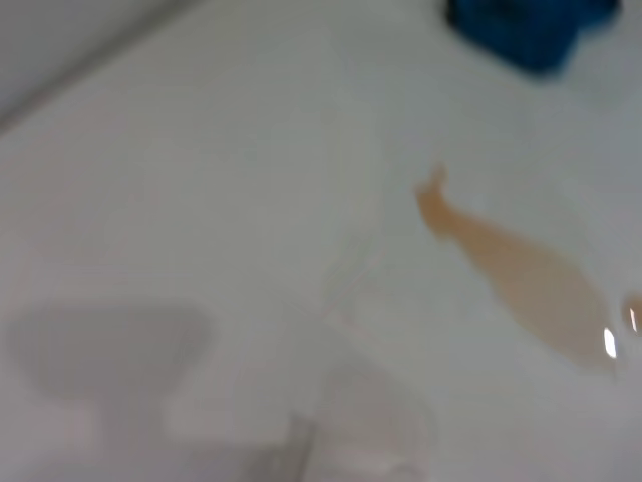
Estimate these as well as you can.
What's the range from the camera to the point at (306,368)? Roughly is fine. Approximately 33 cm.
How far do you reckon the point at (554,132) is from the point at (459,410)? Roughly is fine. Estimated: 21 cm.
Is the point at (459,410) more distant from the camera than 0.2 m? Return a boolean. True
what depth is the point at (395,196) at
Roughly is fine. 39 cm.
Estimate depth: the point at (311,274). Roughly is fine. Close to 36 cm.
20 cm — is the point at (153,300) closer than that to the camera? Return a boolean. False
